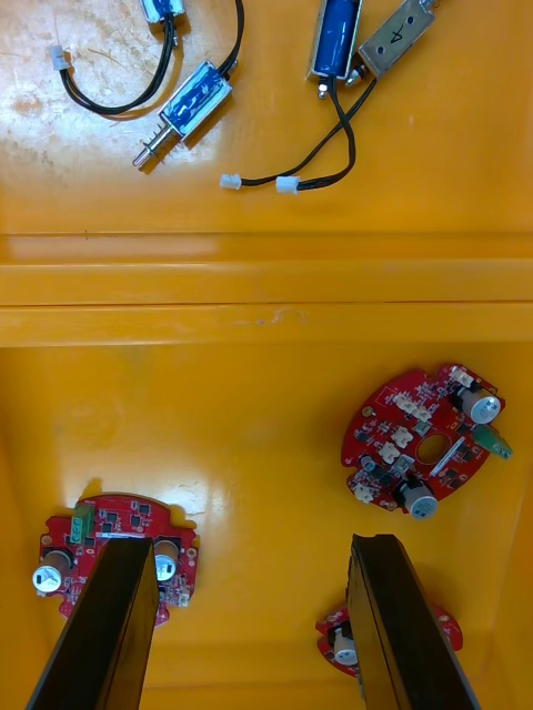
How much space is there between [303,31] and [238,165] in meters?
0.061

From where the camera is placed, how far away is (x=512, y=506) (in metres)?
0.262

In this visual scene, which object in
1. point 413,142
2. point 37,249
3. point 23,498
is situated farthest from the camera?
point 23,498

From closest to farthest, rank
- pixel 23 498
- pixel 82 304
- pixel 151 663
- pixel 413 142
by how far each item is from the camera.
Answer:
pixel 82 304
pixel 413 142
pixel 23 498
pixel 151 663

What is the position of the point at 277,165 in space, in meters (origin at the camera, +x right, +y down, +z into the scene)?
(0.010, -0.082, 0.199)

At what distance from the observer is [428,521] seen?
0.262 meters

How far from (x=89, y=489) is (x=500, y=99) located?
286mm

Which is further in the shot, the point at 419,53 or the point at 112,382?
the point at 112,382

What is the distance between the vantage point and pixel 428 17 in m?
0.169

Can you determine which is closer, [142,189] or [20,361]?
[142,189]

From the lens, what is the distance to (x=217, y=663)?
29.5 centimetres

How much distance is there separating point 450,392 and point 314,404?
70 mm

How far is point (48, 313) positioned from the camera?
152 mm

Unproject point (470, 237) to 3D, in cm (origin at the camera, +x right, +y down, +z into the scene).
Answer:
(10.2, -5.1, 20.7)

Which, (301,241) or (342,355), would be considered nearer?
(301,241)

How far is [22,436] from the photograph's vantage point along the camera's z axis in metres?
0.236

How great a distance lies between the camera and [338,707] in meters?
0.297

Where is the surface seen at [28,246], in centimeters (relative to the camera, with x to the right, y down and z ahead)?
(-9.5, -4.1, 18.2)

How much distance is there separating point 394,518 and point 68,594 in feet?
0.656

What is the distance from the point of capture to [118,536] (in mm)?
256

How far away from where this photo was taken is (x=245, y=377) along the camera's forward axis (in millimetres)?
227

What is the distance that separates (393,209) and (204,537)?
21.1 centimetres

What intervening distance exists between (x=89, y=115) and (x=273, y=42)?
0.086 m
